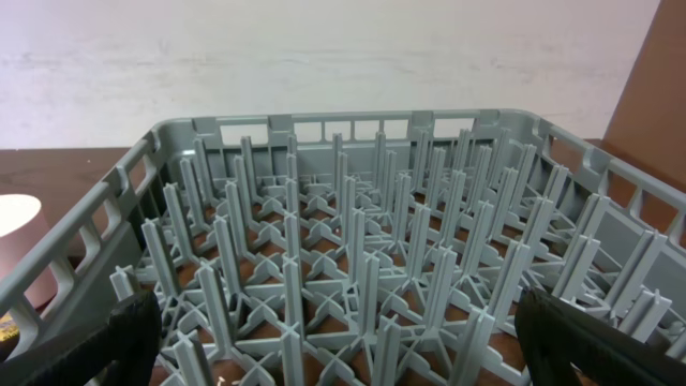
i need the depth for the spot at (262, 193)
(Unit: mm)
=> I'd say 453 millimeters.
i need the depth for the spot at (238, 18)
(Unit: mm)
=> I'd say 517 millimeters.
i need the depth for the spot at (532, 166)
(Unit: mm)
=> I'd say 455 millimeters.
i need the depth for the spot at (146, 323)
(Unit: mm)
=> I'd say 82 millimeters.
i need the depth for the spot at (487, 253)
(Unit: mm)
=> I'd say 339 millimeters.
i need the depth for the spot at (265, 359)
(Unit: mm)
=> I'd say 240 millimeters.
